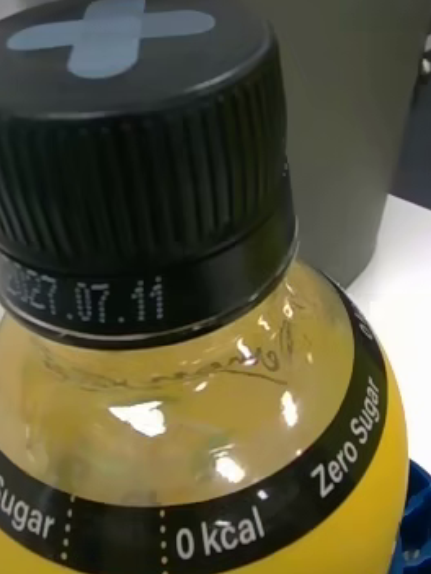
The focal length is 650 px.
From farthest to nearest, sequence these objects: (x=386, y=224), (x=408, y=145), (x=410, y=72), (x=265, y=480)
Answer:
(x=408, y=145), (x=386, y=224), (x=410, y=72), (x=265, y=480)

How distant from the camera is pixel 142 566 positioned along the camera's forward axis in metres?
0.077

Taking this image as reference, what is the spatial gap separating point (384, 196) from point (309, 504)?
0.851 ft

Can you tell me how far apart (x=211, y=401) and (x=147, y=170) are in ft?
0.102

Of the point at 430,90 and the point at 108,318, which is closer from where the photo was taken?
the point at 108,318

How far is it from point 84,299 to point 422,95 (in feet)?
6.714

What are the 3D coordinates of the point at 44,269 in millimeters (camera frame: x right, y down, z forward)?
(-18, -2, 69)

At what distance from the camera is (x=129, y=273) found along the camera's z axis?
6.8cm

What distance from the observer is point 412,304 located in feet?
1.057

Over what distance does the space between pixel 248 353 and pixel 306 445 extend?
0.54 inches

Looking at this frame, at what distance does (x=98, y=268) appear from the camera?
67 millimetres

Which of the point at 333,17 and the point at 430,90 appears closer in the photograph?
the point at 333,17

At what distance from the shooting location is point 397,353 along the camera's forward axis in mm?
300

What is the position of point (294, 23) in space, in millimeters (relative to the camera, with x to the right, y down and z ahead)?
(26, -87, 206)

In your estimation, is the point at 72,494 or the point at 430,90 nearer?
the point at 72,494

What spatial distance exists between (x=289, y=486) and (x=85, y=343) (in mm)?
30

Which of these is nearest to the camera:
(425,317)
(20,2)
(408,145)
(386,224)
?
(20,2)

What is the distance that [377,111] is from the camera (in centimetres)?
25.7

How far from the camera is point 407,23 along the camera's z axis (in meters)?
0.235

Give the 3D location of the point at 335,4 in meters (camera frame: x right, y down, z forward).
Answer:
(0.040, -0.094, 0.207)

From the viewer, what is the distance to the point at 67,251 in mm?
67

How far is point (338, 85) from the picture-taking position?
0.232m
